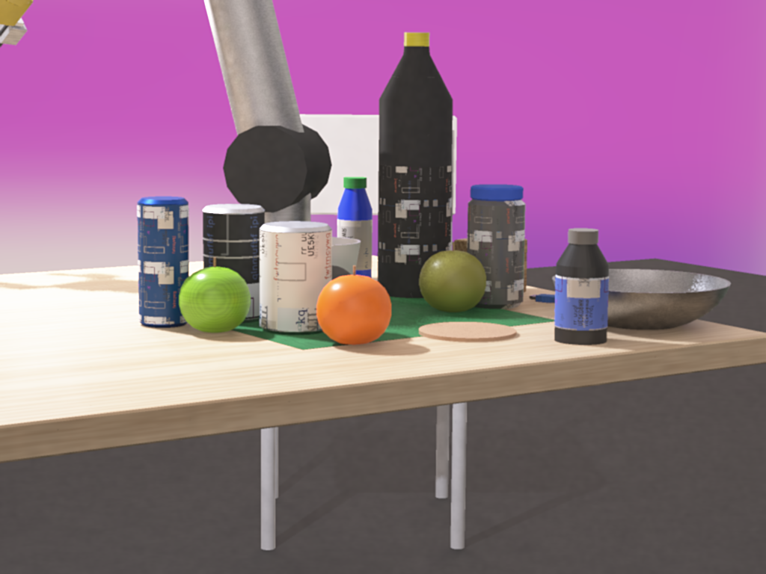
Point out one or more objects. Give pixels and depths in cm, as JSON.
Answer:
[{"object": "bottle", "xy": [581, 291], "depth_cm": 161.0}, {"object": "plug", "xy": [543, 298], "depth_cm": 189.7}]

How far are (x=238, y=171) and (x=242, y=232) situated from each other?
20.2 cm

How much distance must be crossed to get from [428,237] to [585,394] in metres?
2.94

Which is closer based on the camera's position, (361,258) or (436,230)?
(436,230)

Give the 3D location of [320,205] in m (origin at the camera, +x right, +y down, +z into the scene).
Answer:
(-0.136, -0.177, 3.543)

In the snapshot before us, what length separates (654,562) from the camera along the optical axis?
10.448ft

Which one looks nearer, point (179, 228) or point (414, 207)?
point (179, 228)

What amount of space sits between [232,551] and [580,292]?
5.797 ft

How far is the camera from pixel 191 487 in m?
3.70

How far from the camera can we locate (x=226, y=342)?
1.61m

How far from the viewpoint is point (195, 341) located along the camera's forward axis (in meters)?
1.61

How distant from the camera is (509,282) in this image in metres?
1.84

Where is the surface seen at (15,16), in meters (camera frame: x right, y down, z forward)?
(-0.448, -0.329, 1.982)

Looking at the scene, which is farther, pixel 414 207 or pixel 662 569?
pixel 662 569

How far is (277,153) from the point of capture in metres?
1.88

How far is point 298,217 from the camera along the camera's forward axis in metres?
1.92

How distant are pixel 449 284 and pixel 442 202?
17.0 cm

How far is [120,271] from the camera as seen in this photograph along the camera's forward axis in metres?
2.13
